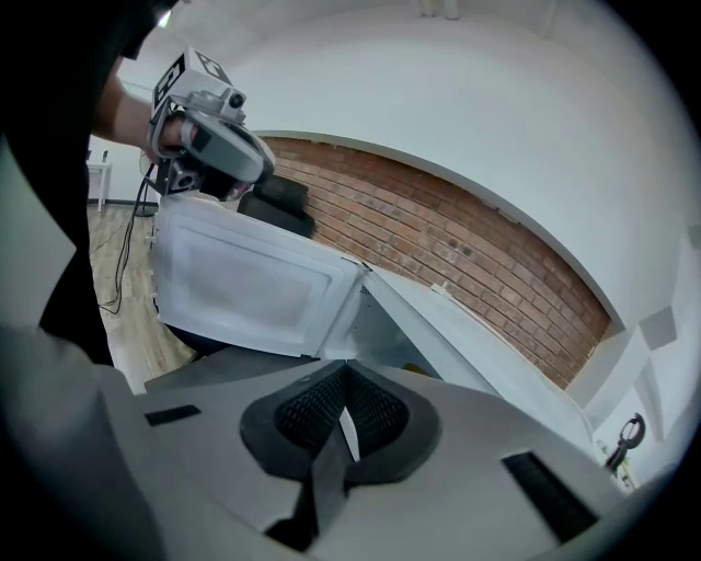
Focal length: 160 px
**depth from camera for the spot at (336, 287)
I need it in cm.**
29.3 centimeters

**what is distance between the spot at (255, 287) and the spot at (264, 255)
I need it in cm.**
5.9 centimeters

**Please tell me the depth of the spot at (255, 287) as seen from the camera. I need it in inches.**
10.0 inches

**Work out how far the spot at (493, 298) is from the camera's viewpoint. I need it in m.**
0.591 meters

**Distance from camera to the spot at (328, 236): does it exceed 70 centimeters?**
yes

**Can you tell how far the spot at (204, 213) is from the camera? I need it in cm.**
18.3 centimeters

